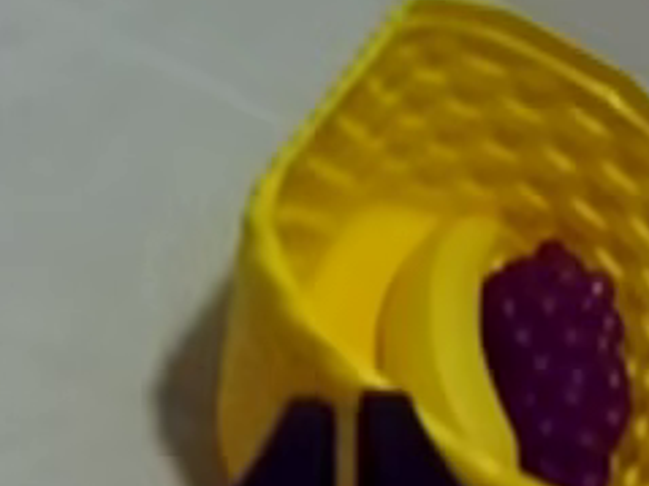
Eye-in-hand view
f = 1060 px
Between the spot at (224, 427) and the spot at (598, 297), the nearer to the camera turns out to be the spot at (224, 427).
From the camera's viewpoint, the closer of the spot at (196, 386) and the spot at (555, 223) is the spot at (196, 386).
The segment joining the spot at (555, 223) and the spot at (495, 36) has a length of 0.092 metres.
